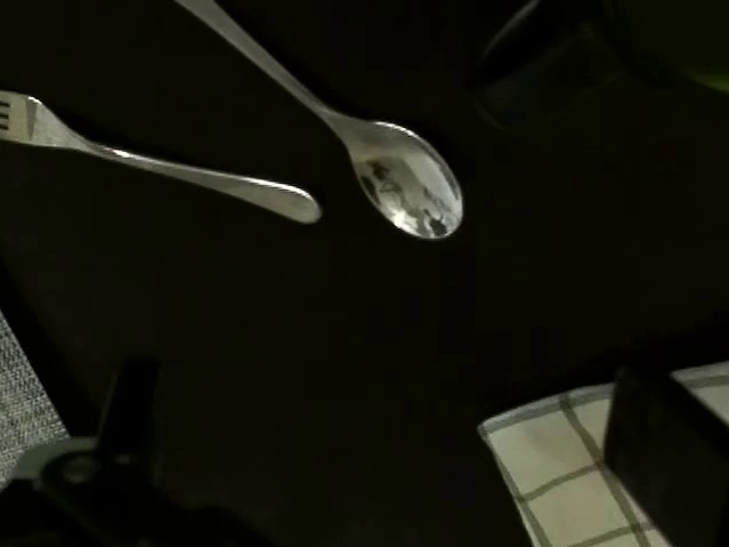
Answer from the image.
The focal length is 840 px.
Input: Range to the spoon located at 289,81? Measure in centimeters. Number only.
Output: 33.4
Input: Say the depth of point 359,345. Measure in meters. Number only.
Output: 0.393
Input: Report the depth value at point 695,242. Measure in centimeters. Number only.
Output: 35.3
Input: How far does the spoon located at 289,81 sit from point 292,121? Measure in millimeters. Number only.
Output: 17
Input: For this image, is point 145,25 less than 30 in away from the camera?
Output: yes
